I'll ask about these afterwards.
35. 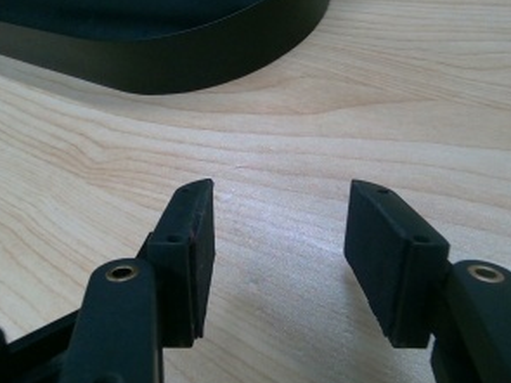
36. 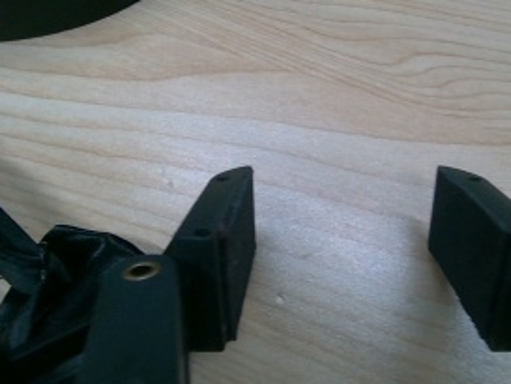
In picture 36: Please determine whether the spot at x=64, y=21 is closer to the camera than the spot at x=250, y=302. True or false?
False.
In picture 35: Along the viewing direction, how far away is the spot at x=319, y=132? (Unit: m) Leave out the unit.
0.15
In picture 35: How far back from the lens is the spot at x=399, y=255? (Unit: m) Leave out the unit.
0.07
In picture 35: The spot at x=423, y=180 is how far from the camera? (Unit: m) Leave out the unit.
0.13
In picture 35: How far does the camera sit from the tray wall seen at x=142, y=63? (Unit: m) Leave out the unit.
0.17
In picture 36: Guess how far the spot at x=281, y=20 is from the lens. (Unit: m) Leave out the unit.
0.15
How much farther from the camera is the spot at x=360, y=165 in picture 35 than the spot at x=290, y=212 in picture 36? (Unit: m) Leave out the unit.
0.02
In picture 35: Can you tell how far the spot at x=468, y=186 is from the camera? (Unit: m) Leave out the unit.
0.12
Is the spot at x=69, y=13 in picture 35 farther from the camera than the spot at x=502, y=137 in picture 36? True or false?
True.
